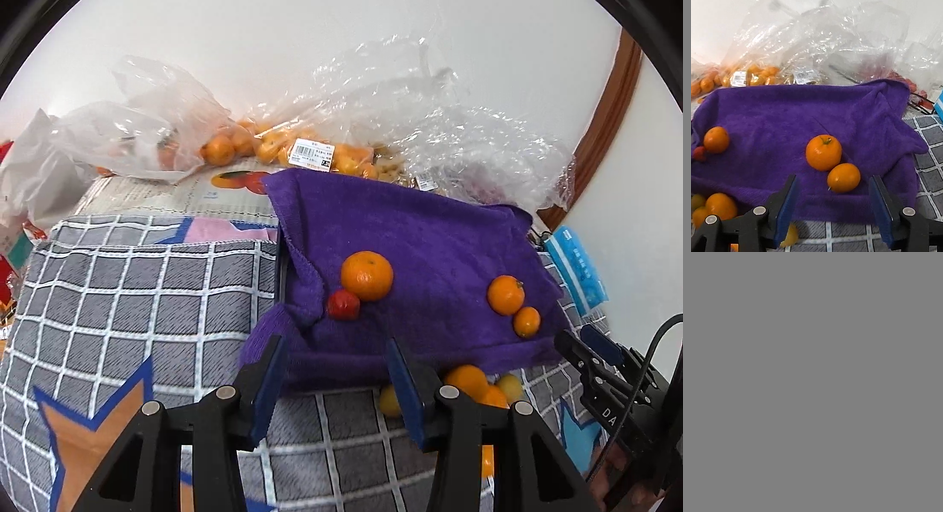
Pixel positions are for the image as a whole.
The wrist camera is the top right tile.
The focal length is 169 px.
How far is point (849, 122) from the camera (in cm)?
25.6
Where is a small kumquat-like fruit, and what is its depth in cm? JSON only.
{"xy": [843, 177], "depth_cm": 16.8}
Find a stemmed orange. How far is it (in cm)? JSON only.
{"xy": [823, 152], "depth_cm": 18.4}
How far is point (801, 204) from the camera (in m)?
0.144
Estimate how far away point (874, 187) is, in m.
0.100
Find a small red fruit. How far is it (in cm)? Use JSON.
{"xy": [699, 154], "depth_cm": 18.4}
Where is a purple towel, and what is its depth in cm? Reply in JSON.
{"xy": [787, 124], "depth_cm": 25.8}
